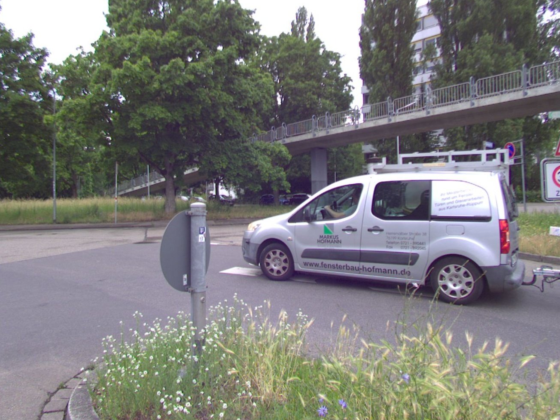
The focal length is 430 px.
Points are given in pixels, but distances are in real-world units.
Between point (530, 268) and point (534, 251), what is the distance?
211mm

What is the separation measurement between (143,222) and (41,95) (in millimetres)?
8731

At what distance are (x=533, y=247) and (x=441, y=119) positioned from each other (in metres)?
19.2

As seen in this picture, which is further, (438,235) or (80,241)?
(80,241)

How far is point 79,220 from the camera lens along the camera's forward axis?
23.2 m

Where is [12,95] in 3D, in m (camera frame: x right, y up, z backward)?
(-13.40, 5.54, -20.26)

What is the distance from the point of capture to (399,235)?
6028 mm

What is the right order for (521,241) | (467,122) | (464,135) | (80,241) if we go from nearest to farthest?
(521,241), (80,241), (467,122), (464,135)

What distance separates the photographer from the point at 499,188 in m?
5.50

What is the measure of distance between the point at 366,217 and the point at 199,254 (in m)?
4.99

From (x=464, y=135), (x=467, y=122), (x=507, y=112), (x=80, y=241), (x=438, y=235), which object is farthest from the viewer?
(x=464, y=135)

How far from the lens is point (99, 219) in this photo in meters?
23.8

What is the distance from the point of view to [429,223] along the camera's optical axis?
5845 millimetres

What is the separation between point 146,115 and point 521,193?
1638 centimetres

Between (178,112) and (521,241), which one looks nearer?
(521,241)

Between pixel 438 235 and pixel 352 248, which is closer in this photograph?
pixel 438 235

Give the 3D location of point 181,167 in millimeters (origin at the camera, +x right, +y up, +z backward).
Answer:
(-5869, 2479, -25007)

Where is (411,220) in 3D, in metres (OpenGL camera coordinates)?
(1.76, -0.12, -5.95)

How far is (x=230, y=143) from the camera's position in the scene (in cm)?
2424

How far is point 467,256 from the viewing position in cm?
560

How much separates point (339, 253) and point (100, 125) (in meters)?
17.8

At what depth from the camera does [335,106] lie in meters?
36.6

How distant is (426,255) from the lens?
586 cm
